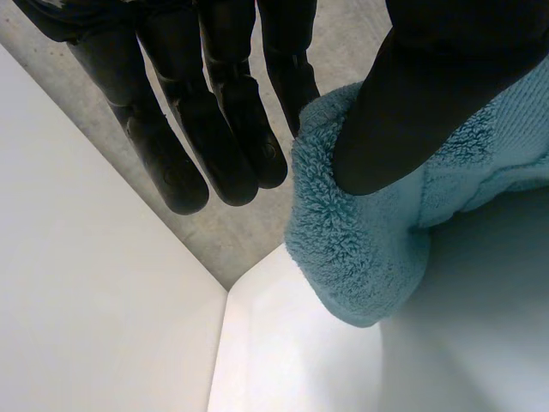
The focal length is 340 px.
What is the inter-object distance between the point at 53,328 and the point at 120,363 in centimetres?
7.7

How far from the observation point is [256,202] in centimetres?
68.9

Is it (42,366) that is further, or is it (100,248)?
(100,248)

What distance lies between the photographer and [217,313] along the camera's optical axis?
0.60m

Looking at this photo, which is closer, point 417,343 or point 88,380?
point 417,343

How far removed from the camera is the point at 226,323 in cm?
56.5

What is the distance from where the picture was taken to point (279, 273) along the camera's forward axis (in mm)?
583

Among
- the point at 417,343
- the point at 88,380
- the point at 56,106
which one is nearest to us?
the point at 417,343

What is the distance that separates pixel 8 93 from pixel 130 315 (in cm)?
40.0

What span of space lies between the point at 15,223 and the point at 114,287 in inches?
5.17

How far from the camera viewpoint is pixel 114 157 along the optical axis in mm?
653

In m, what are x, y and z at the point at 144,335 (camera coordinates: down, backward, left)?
(0.155, -0.411, 0.161)

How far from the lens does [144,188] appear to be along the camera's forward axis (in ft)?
2.20

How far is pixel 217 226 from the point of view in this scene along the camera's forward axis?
695mm

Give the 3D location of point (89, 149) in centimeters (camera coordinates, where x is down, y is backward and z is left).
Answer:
(-10.9, -61.9, 34.4)

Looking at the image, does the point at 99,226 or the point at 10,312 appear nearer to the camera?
the point at 10,312

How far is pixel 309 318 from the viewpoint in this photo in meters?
0.40

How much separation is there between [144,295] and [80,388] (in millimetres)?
169

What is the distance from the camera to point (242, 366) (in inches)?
16.50

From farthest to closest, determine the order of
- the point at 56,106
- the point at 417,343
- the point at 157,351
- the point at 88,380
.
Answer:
the point at 56,106, the point at 157,351, the point at 88,380, the point at 417,343

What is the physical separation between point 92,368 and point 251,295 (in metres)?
0.30

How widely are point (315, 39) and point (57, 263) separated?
55.7 cm

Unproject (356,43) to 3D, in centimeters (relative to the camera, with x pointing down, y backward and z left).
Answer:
(-31.4, -63.4, -15.3)
